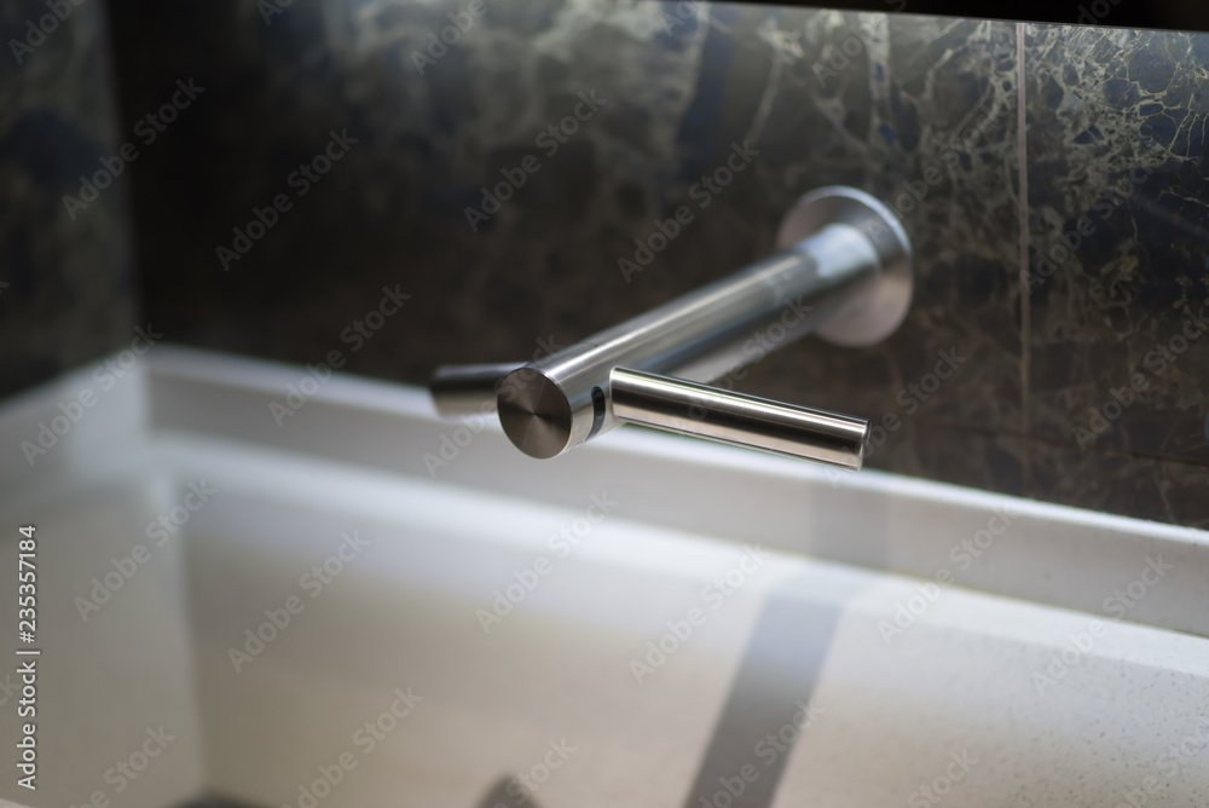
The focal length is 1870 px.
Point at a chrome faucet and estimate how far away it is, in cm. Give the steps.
Position in the image: (712, 342)
Opposite edges: (444, 415), (908, 273)
Size in pixels = √((908 − 444)² + (415 − 273)²) = 485 px
Actual size ≈ 27.0 cm
Distance = focal length × actual size / size in pixels = 1870 × 27.0 / 485 = 104.1 cm
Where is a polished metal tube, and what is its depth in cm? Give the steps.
Position in the image: (688, 336)
Opposite edges: (503, 427), (877, 249)
Size in pixels = √((877 − 503)² + (427 − 249)²) = 414 px
Actual size ≈ 23.4 cm
Distance = focal length × actual size / size in pixels = 1870 × 23.4 / 414 = 105.7 cm
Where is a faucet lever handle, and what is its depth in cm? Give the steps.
Position in the image: (738, 419)
Opposite edges: (609, 390), (863, 445)
Size in pixels = √((863 − 609)² + (445 − 390)²) = 260 px
Actual size ≈ 12.8 cm
Distance = focal length × actual size / size in pixels = 1870 × 12.8 / 260 = 92.1 cm
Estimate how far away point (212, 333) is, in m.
1.516
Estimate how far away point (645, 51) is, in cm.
126.3
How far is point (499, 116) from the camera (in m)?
1.335
